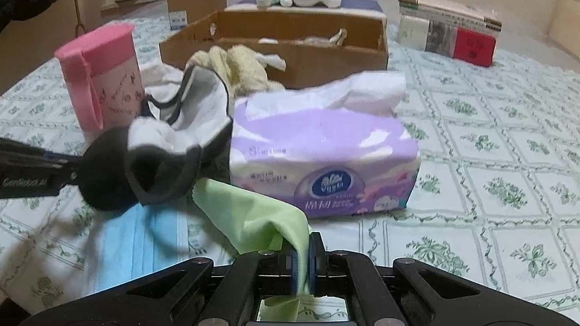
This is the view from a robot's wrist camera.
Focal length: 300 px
To set a block down between the purple tissue pack at pixel (327,162) and the pink cup at pixel (99,64) in the image, which side of the purple tissue pack at pixel (327,162) should it go on, right or left?
=> left
After a horizontal flip of the picture, would the purple tissue pack at pixel (327,162) sit further to the right or left than the pink cup at pixel (99,64)?
=> left
